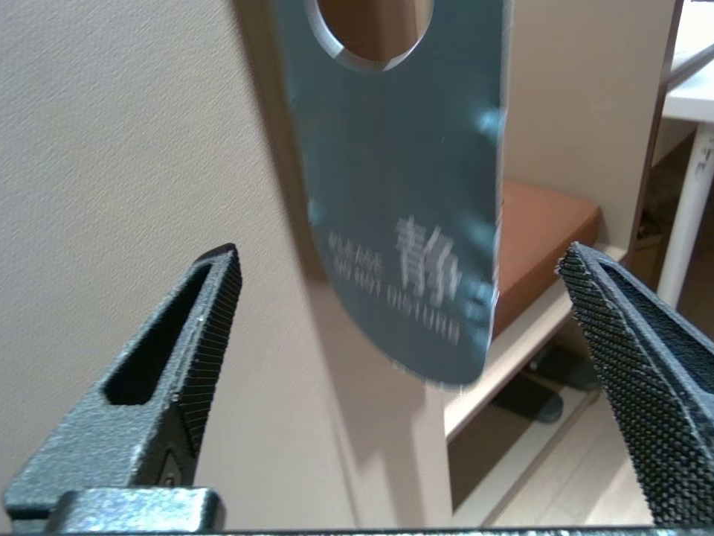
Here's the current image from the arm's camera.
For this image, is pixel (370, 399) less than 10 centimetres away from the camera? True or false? False
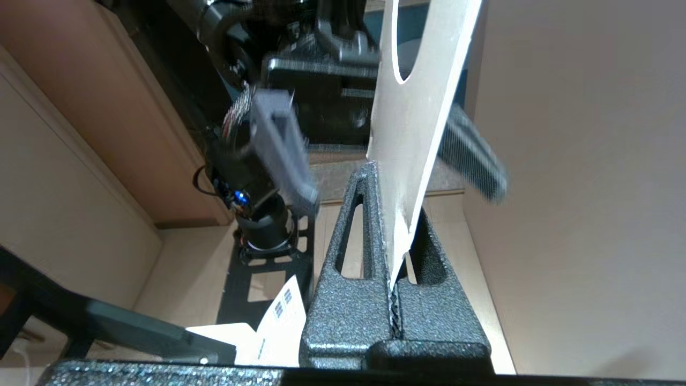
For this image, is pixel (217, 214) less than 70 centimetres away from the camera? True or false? False
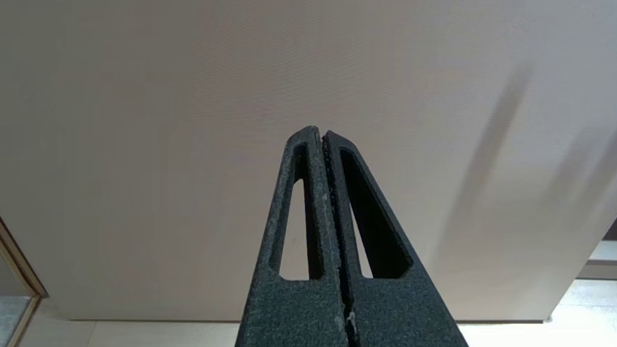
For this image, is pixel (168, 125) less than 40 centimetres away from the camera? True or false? False
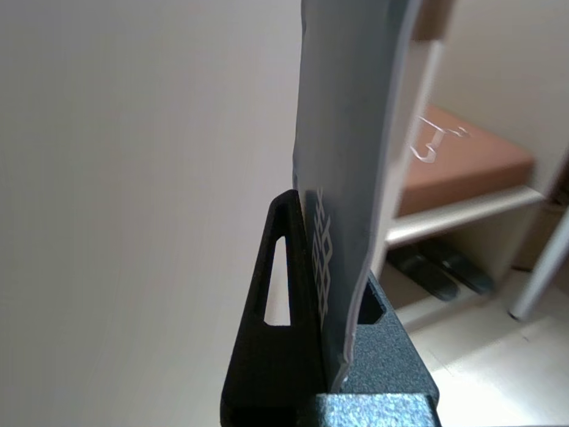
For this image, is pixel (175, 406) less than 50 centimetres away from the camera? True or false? False
